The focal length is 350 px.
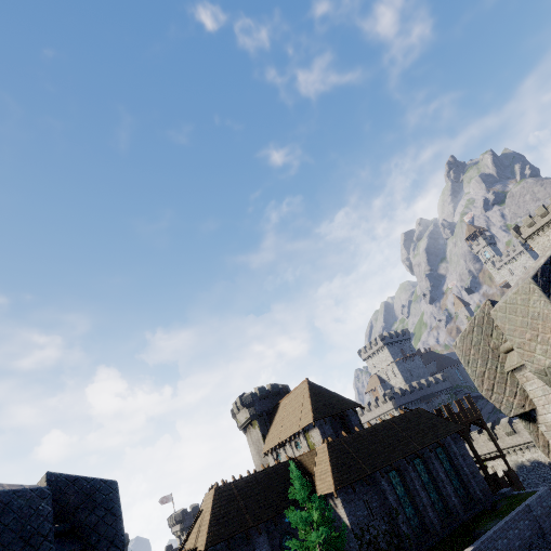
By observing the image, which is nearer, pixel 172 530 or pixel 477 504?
pixel 477 504

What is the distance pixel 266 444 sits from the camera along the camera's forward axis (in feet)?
154

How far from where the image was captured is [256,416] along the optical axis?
49.3 metres

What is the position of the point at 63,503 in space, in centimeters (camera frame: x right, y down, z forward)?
(-395, 429, 640)

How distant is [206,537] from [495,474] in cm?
3173

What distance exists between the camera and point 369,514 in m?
23.9

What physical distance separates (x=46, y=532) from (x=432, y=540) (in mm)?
29214

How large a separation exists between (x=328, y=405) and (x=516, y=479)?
20275 millimetres

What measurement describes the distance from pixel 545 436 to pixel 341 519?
22.6m

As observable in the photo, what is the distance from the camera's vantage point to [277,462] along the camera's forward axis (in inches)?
1118

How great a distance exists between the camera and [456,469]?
28.7 m

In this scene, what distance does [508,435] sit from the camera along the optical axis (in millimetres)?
45857

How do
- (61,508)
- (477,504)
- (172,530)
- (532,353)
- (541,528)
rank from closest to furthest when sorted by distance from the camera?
1. (532,353)
2. (61,508)
3. (541,528)
4. (477,504)
5. (172,530)

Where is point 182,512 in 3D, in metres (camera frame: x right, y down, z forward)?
(-17.07, 43.96, 62.05)

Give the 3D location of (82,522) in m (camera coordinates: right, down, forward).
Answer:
(-3.60, 4.65, 6.38)

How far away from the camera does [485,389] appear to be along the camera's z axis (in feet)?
23.2

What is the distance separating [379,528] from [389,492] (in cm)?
259

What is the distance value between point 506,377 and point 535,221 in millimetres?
66663

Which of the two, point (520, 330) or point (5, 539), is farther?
point (520, 330)

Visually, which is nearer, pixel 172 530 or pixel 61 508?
pixel 61 508

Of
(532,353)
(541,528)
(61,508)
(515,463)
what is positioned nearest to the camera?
(532,353)

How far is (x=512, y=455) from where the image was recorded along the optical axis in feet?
151

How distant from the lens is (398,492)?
25783 mm
